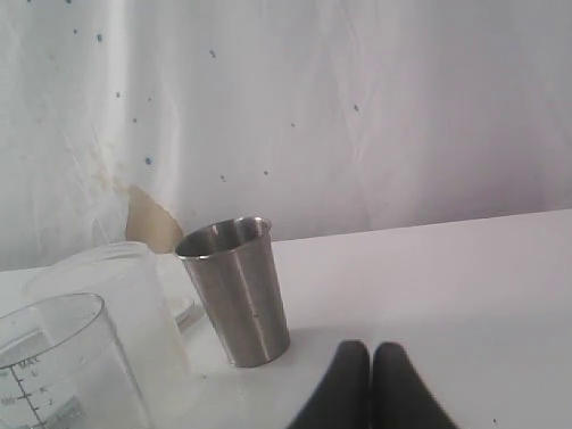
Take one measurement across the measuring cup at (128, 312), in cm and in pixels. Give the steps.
Actual size ≈ 13.4 cm
Opposite edges: (69, 258), (188, 368)
Apparent size = √((188 - 69)² + (368 - 258)²) = 162 px
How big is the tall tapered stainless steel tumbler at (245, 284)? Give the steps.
Actual size ≈ 13.7 cm
Opposite edges: (216, 224), (280, 354)
Apparent size = √((280 - 216)² + (354 - 224)²) = 145 px
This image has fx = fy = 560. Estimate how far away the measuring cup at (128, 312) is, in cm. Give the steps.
Distance from the camera = focal length × actual size / apparent size = 560 × 13.4 / 162 = 46.3 cm
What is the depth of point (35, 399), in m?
0.296
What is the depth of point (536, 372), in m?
0.435
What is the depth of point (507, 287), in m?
0.567
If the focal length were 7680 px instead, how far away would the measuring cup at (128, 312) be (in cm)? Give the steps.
Distance from the camera = focal length × actual size / apparent size = 7680 × 13.4 / 162 = 635.3 cm
